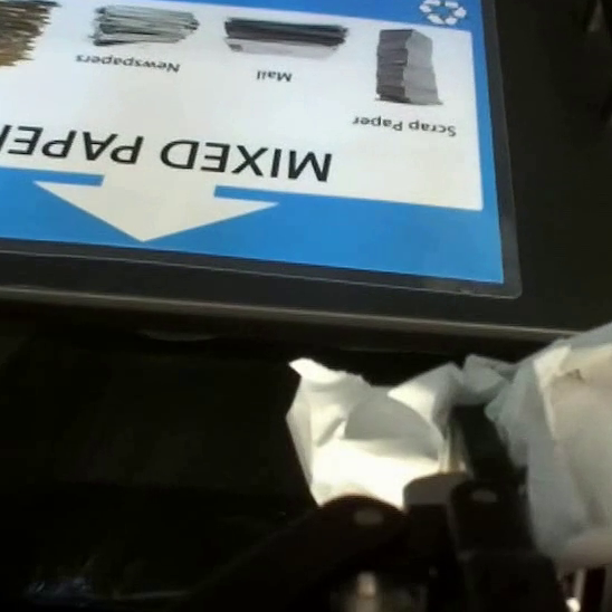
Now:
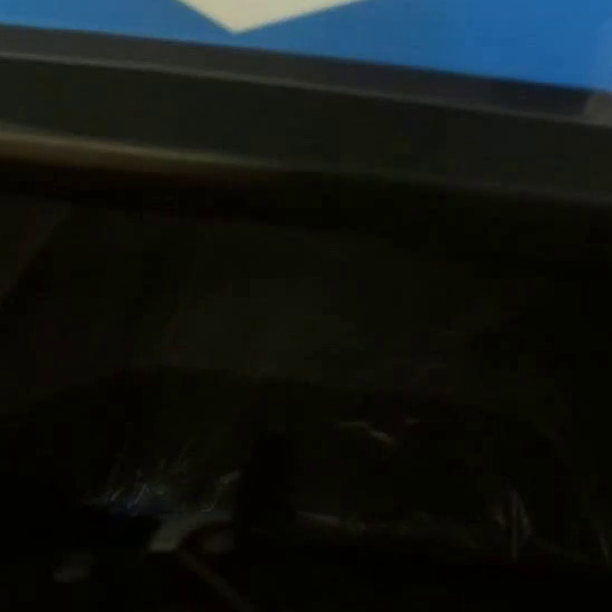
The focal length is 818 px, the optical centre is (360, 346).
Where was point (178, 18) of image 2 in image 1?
[111, 234]
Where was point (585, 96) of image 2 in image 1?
[308, 267]
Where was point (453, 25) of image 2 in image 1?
[246, 235]
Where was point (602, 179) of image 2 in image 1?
[312, 303]
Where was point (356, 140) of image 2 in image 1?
[198, 288]
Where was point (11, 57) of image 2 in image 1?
[29, 254]
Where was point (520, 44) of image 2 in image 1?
[277, 243]
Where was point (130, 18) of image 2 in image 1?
[88, 235]
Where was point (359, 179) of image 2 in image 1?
[199, 306]
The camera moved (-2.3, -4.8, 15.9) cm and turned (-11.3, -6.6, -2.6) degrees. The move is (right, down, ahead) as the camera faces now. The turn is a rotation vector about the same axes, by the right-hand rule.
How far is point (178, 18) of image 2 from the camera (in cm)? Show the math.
In image 1: (111, 234)
Lens distortion: small
With the camera's turn undone = (111, 234) rotated by (11.3, 6.6, 2.6) degrees = (211, 59)
Shift in y = 59 - 18 = 41 px
Pixels from centre = 59 - 346 = -287 px
Depth = (focal length · move down - pixels from centre · move ahead) / shift = (818 · (-4.8) - (-287) · 15.9) / 41 = (-3926.4 - (-4563.3)) / 41 = 636.9 / 41 = 15.5 cm
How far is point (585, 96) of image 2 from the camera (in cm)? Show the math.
In image 1: (308, 267)
Lens distortion: small
With the camera's turn undone = (308, 267) rotated by (11.3, 6.6, 2.6) degrees = (410, 99)
Shift in x = 410 - 585 = -175 px
Pixels from centre = 410 - 360 = 50 px
Depth = (focal length · move right - pixels from centre · move ahead) / shift = (818 · (-2.3) - 50 · 15.9) / (-175) = (-1881.4 - 795) / (-175) = -2676.4 / (-175) = 15.3 cm
